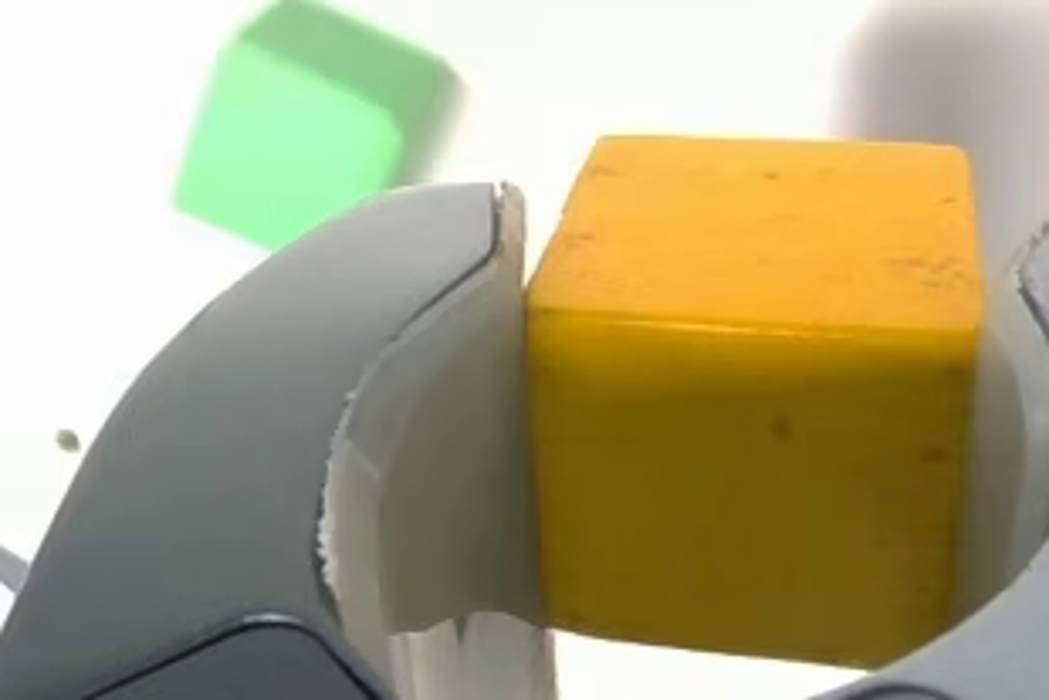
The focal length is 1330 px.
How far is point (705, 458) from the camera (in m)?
0.11
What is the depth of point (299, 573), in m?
0.08
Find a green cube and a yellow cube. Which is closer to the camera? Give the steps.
Green cube: pixel (326, 109), depth: about 24.7 cm
Yellow cube: pixel (756, 312), depth: about 10.3 cm
Depths: 10.3 < 24.7
Closer: yellow cube
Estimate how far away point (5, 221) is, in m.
0.32
